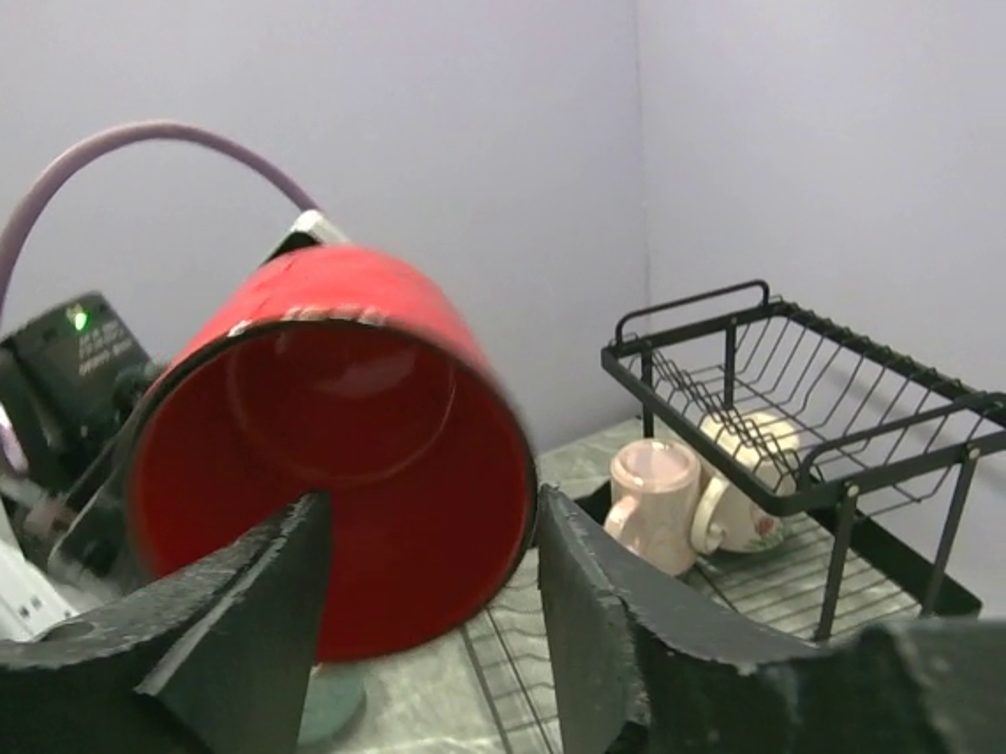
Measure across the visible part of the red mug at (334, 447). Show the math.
Real size: about 8.3 cm
Edge pixels: (171, 363), (526, 547)
Size in pixels = sqrt((526 - 171)^2 + (547 - 363)^2) = 400 px
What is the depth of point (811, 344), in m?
0.720
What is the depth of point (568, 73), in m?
0.813
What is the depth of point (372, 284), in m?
0.153
